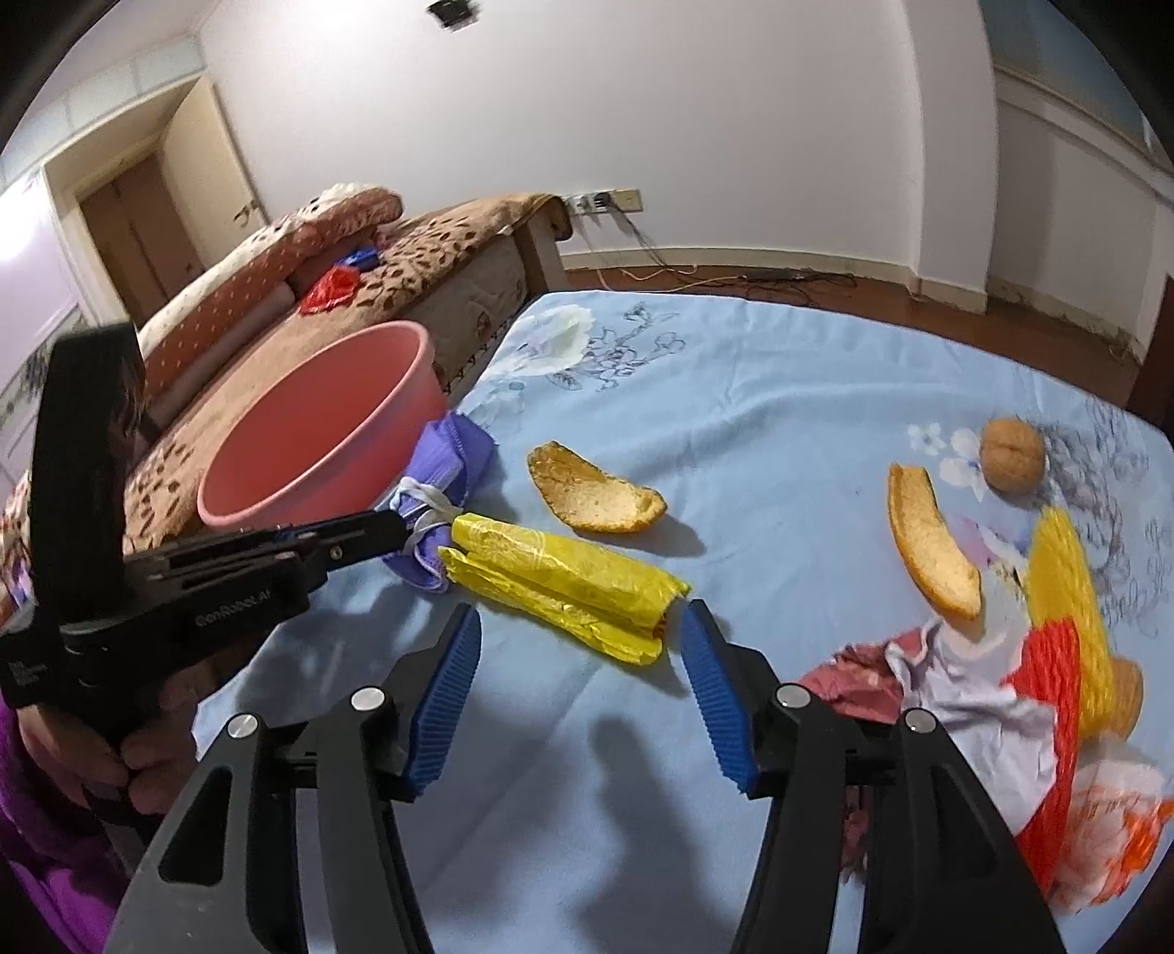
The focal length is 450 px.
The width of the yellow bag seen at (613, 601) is 3.3 cm.
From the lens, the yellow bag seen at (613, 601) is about 14.9 cm away.
